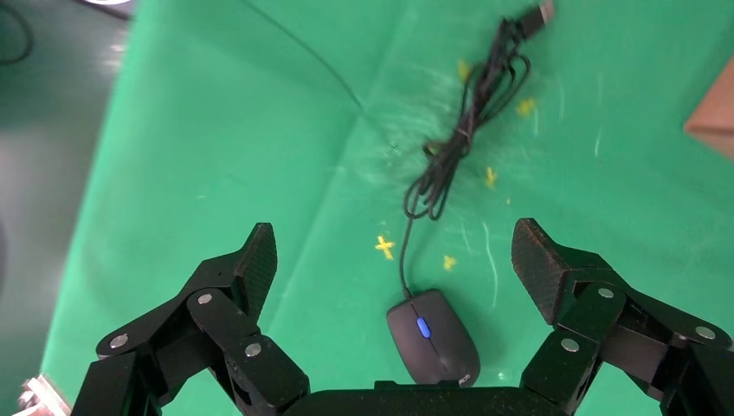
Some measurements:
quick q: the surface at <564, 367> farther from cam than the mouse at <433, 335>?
No
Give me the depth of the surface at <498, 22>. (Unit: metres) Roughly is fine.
Roughly 0.26 m from the viewpoint.
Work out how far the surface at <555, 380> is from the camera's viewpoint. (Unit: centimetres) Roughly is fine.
Maybe 7 cm.
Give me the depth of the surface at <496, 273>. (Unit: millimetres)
That's 327 mm.
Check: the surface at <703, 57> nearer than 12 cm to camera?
No
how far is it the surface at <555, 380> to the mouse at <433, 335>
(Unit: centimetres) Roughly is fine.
I'd say 25 cm.
